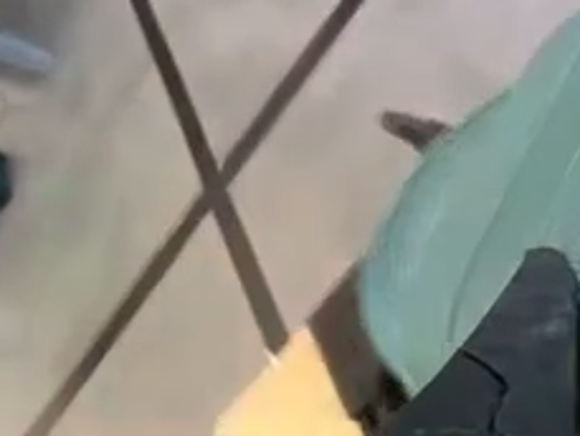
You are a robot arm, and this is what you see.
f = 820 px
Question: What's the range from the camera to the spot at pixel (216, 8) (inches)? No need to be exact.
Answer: That's 90 in.

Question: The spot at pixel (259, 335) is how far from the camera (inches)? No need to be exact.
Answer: 71 in, roughly.

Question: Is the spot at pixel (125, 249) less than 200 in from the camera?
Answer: Yep

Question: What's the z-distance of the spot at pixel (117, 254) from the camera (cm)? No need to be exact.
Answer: The camera is 232 cm from the spot at pixel (117, 254).

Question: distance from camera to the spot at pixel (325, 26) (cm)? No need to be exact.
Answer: That's 192 cm.

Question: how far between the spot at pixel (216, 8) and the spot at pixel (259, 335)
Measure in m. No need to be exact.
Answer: approx 0.96 m

